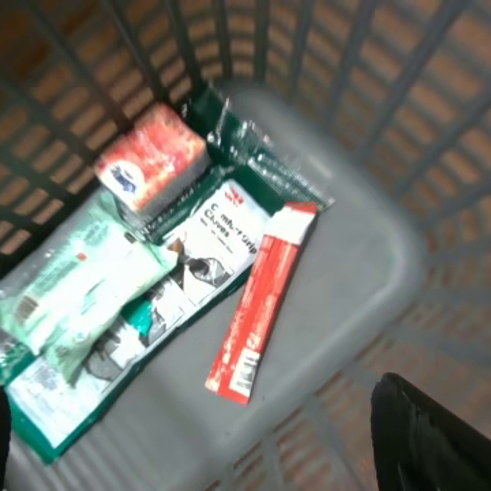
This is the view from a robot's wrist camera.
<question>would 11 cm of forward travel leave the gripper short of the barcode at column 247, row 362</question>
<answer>yes</answer>
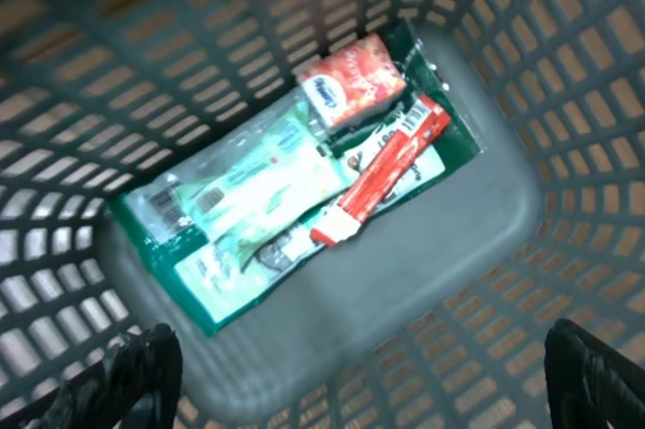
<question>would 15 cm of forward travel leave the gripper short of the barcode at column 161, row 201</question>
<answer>yes</answer>
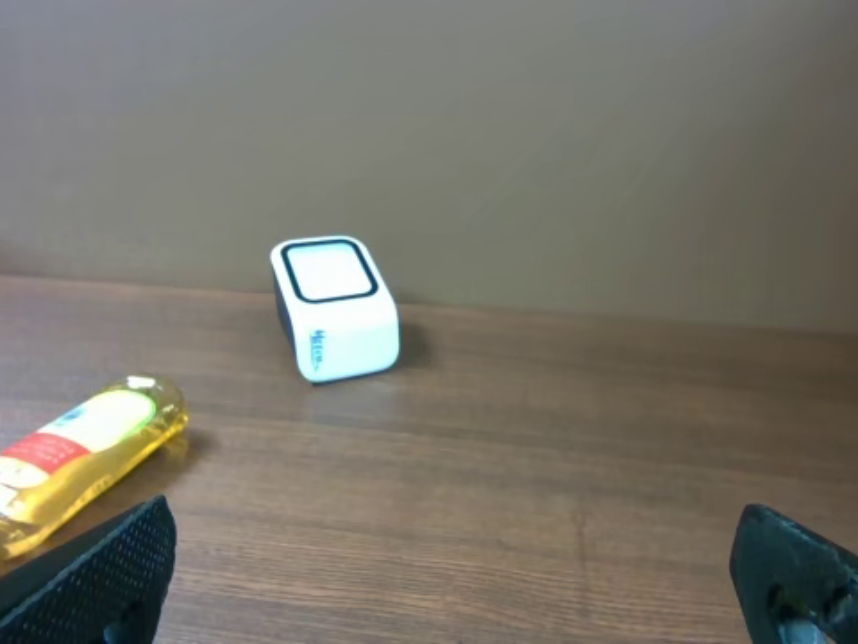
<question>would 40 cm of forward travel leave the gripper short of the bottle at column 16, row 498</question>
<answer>no</answer>
